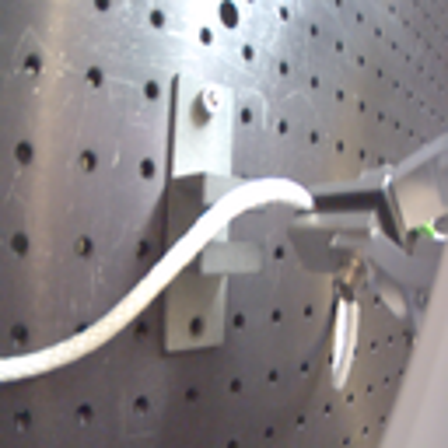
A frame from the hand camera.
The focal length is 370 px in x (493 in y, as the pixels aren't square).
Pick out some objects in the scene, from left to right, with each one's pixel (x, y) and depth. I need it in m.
- metal bracket: [204, 113], 0.158 m
- silver screw: [211, 96], 0.156 m

